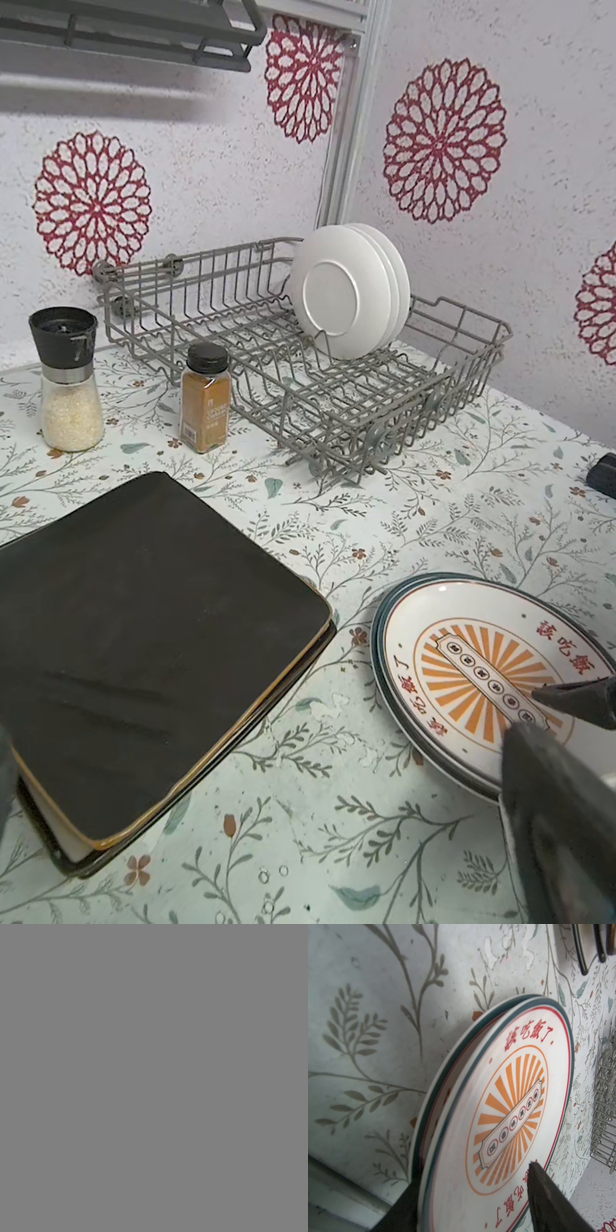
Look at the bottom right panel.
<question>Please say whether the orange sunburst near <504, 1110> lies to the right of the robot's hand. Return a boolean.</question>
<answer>true</answer>
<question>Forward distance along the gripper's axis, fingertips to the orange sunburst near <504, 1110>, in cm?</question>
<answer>3.7</answer>
